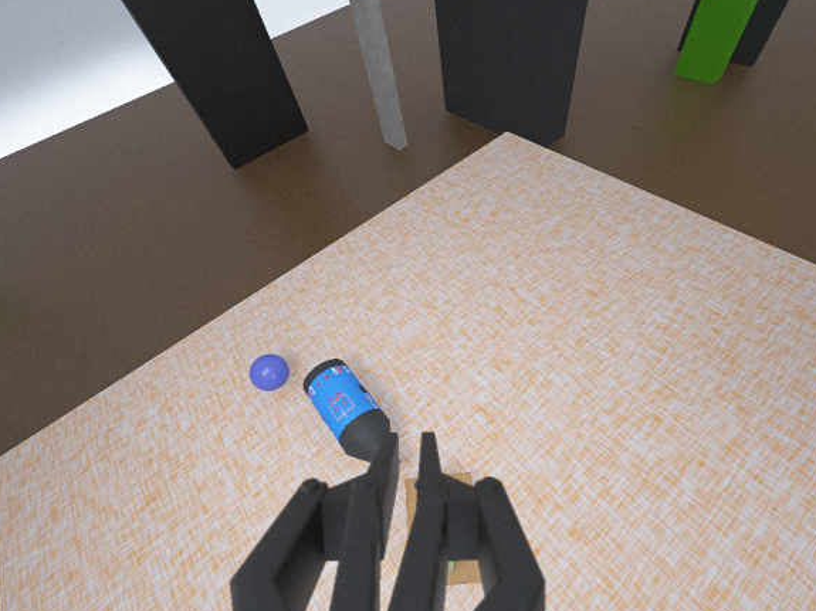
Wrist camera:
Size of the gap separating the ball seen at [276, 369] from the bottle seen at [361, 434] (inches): 2.0
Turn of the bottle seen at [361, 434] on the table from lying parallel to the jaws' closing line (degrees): 51
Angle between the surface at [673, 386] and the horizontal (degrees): 0
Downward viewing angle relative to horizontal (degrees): 52
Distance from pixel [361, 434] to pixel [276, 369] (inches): 7.2
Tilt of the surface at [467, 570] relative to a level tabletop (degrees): 0
